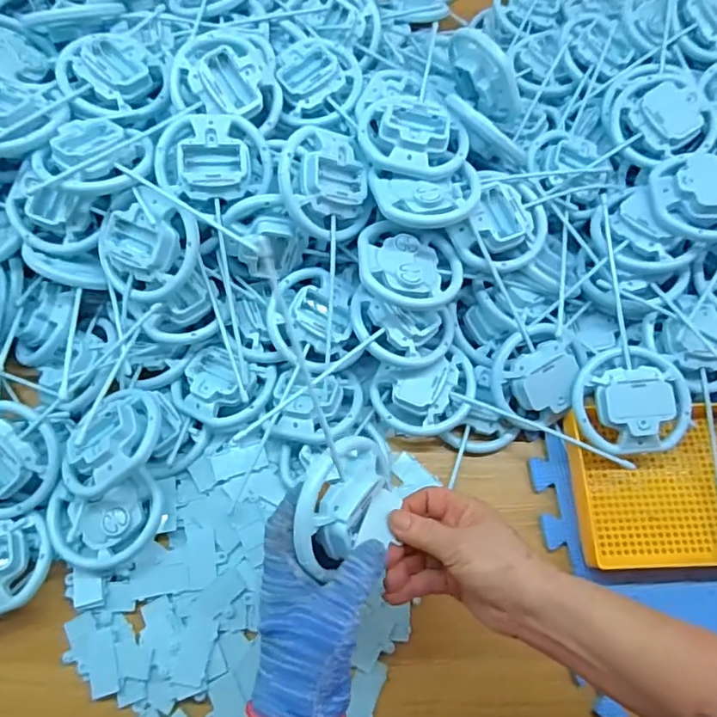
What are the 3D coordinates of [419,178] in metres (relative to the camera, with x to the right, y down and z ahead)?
(0.056, -0.168, 0.522)

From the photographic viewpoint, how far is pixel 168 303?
1.753 ft

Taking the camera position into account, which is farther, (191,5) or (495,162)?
(191,5)

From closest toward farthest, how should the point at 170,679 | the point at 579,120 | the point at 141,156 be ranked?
1. the point at 170,679
2. the point at 141,156
3. the point at 579,120

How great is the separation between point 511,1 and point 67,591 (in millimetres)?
886

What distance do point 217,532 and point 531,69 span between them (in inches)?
25.66

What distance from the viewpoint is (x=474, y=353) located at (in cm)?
57.6

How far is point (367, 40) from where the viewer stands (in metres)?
0.68

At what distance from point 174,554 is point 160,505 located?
4.9 cm

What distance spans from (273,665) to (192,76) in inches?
19.99

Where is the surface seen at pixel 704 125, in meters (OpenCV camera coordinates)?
(0.367, -0.247, 0.595)

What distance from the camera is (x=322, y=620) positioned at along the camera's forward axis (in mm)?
351

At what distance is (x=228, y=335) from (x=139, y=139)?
8.13 inches

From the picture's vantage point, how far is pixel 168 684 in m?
0.48

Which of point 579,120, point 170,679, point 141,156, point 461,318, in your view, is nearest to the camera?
point 170,679

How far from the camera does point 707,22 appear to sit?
64.6 cm

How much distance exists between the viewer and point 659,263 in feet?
1.80

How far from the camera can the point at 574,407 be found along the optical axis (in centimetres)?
53.8

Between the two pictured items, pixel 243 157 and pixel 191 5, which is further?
pixel 191 5

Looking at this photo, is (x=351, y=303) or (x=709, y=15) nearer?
(x=351, y=303)

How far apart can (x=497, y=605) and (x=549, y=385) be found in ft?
0.82

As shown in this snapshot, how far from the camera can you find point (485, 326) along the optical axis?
1.904 feet

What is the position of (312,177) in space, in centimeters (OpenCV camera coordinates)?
(-4.1, -16.3, 50.5)
